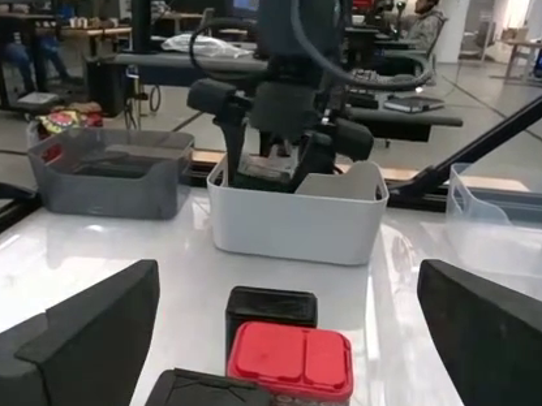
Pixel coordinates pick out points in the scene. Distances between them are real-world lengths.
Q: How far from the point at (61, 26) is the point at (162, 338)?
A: That's roughly 4.049 m.
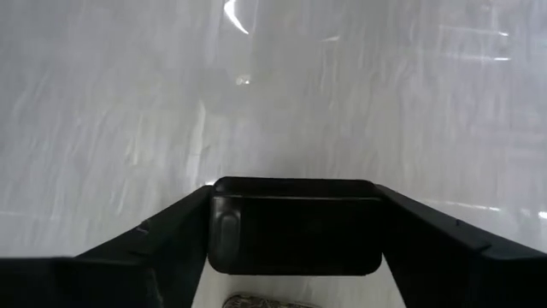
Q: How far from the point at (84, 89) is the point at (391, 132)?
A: That's roughly 0.200 m.
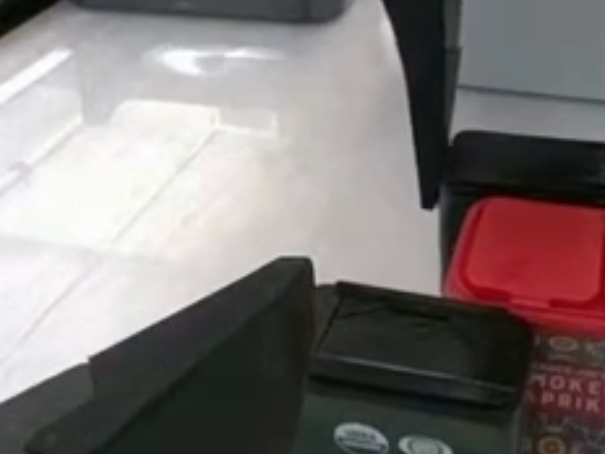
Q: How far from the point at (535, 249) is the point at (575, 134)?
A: That's roughly 0.206 m.
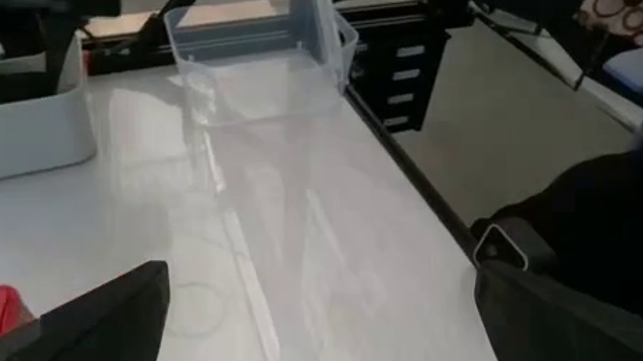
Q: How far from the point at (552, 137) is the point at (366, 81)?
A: That's roughly 1.595 m.
